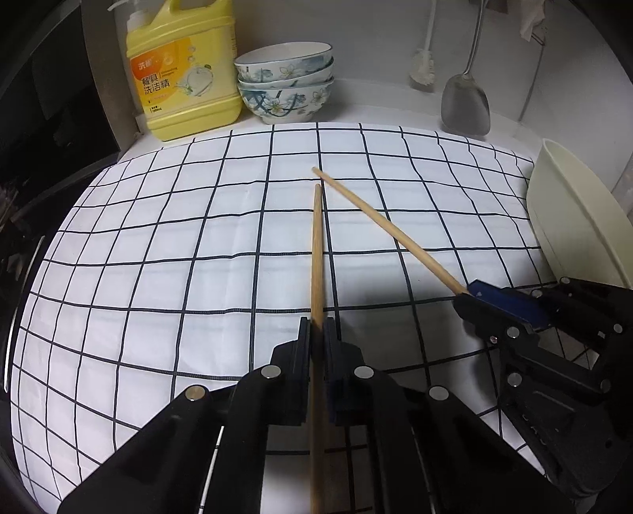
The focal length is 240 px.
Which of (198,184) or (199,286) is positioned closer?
(199,286)

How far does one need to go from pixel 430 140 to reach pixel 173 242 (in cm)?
28.2

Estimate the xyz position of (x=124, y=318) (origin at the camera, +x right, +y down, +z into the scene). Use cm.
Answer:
(-13.2, 3.8, 12.5)

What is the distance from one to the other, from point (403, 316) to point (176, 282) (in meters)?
0.146

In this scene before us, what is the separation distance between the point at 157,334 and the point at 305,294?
0.097 m

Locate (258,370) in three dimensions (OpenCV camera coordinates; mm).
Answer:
(-20, 38, 79)

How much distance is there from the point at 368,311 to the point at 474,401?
87 millimetres

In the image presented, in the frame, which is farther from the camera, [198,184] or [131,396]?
[198,184]

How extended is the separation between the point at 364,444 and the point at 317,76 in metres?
0.314

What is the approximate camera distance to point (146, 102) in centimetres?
20.2

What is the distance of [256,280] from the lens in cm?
14.4

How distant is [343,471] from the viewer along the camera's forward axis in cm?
8.6

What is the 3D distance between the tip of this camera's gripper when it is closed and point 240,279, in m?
0.055

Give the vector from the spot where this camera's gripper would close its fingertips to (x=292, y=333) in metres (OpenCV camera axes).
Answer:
(-0.013, 0.003, -0.004)

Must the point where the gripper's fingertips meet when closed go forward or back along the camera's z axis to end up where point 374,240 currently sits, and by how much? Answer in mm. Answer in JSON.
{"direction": "forward", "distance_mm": 33}

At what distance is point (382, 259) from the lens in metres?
0.155

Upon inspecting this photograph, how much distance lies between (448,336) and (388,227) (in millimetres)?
87

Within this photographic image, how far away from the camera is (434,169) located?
217 mm

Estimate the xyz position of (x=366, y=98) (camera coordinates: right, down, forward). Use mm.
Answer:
(80, -263, 315)

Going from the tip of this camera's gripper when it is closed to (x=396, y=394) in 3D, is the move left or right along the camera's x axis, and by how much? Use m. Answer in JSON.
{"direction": "right", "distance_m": 0.026}

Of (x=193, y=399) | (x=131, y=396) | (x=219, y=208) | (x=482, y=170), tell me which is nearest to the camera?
(x=193, y=399)

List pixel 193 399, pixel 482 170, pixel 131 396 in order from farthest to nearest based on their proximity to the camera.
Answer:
pixel 482 170, pixel 131 396, pixel 193 399

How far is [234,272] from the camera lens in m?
0.147

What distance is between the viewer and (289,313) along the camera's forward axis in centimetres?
13.3

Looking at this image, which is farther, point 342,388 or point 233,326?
point 233,326

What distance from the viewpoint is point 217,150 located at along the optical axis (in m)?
0.218

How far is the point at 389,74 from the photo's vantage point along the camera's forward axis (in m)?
0.283
